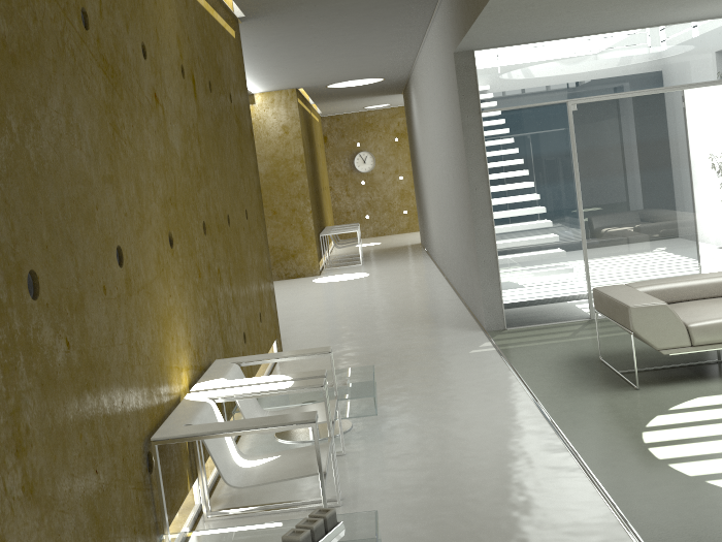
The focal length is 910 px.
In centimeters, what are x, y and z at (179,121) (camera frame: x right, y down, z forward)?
(-109, -90, 546)

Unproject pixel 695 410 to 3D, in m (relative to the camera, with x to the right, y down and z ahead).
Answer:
(2.02, 0.84, 5.60)

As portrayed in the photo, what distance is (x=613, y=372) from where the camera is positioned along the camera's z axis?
6.77 meters

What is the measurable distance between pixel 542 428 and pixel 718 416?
3.33 ft

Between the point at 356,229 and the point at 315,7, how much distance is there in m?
8.49

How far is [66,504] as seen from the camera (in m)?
2.93

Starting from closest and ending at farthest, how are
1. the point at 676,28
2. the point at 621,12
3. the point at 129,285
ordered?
the point at 129,285, the point at 621,12, the point at 676,28

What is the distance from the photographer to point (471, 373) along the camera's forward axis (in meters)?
7.29

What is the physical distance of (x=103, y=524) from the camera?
10.7 feet

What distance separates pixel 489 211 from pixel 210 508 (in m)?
4.84

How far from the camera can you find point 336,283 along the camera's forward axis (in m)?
14.6

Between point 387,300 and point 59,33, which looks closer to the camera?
point 59,33

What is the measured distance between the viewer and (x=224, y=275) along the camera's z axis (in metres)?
6.37

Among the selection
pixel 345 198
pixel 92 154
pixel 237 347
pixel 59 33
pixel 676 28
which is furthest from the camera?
pixel 345 198

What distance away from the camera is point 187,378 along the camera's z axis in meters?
4.85

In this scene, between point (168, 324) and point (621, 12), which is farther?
point (621, 12)

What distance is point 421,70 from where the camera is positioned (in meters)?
13.3

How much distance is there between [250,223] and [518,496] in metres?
4.14

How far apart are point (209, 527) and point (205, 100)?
3116mm

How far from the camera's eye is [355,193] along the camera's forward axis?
23867 millimetres

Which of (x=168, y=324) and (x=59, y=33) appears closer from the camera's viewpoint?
(x=59, y=33)

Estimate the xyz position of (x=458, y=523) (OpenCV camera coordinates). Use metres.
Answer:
(0.45, 1.17, 4.30)

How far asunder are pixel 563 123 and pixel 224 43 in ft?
10.8
